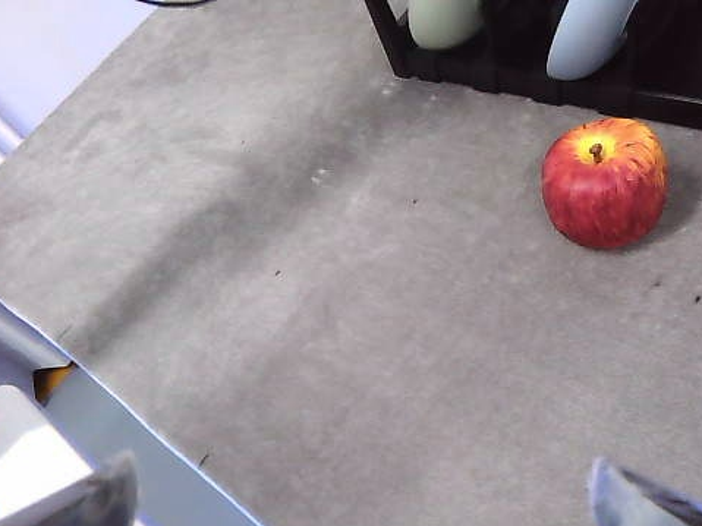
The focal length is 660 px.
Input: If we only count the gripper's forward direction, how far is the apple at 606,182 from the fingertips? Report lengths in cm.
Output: 26.5cm in the pointing direction.
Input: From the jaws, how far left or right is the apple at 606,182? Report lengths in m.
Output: That's 0.134m to the right.
